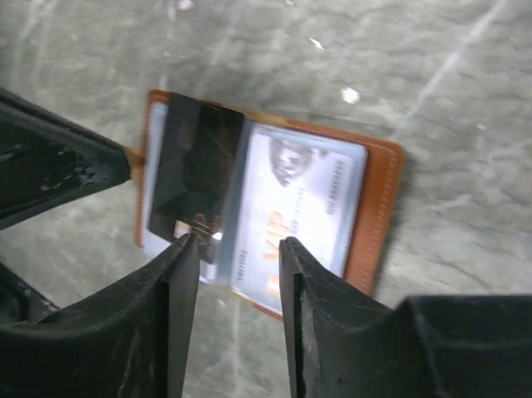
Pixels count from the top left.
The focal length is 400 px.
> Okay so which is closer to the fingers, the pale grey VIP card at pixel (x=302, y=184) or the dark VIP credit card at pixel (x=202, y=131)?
pale grey VIP card
